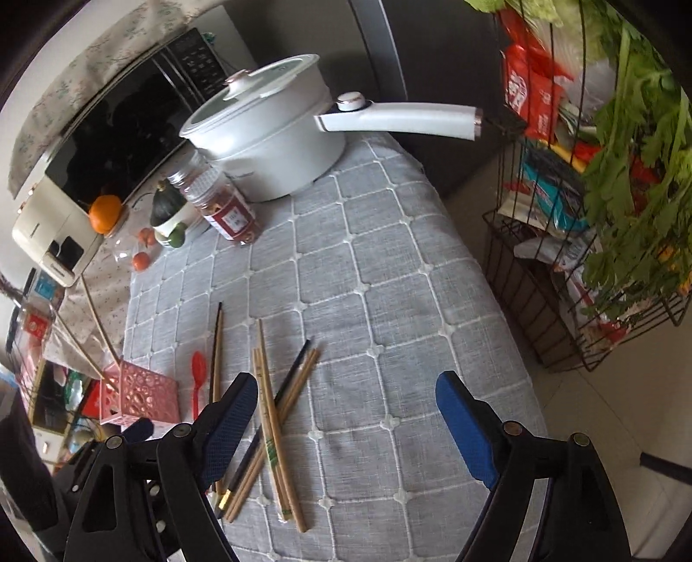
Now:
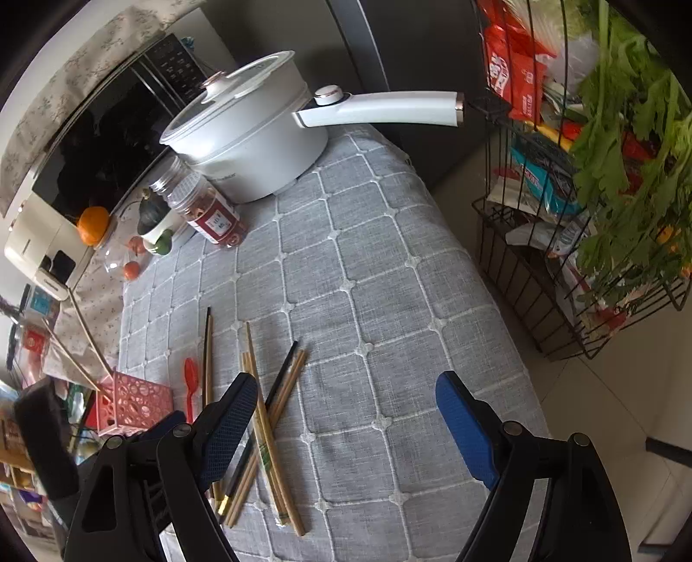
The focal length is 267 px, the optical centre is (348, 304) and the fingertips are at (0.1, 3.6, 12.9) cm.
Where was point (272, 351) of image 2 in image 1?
[284, 348]
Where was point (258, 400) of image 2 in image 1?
[267, 397]
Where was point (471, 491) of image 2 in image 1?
[473, 492]
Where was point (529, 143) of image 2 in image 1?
[541, 160]
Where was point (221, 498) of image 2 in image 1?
[223, 492]
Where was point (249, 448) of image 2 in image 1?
[256, 443]
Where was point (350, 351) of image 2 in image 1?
[361, 352]
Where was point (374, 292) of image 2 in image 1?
[387, 296]
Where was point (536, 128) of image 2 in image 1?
[550, 146]
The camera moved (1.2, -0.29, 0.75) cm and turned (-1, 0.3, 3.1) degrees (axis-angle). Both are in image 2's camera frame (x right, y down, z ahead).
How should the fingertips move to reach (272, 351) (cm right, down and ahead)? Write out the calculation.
Match in image 1: (284, 348)
Lens distortion: small
Corrected for the turn = (284, 348) rotated by (1, -0.3, -3.1) degrees = (285, 347)
Shift in x = 285 − 272 = 13 px
Pixels from centre = 285 − 348 = -63 px
Depth = (focal length × move right − pixels from centre × move ahead) / shift = (267 × 1.2 − (-63) × 0.75) / 13 = (320.4 − (-47.25)) / 13 = 367.65 / 13 = 28.3 cm
Right of the camera ≈ -8.3 cm
Down from the camera ≈ 5.2 cm
From the fingertips = (right, down, depth) − fingertips = (-8.3, 5.2, 28.3) − (0.1, 3.6, 12.9) = (-8.4, 1.6, 15.4) cm
Would closing now pinch that exact spot? no
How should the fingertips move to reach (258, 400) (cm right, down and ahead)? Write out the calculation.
Match in image 1: (267, 397)
Lens distortion: too large to triangulate
Depth by eye ≈ 24.6 cm
Right of the camera ≈ -9.0 cm
Down from the camera ≈ 9.7 cm
From the fingertips = (right, down, depth) − fingertips = (-9.0, 9.7, 24.6) − (0.1, 3.6, 12.9) = (-9.1, 6.1, 11.7) cm
Would closing now pinch that exact spot? no
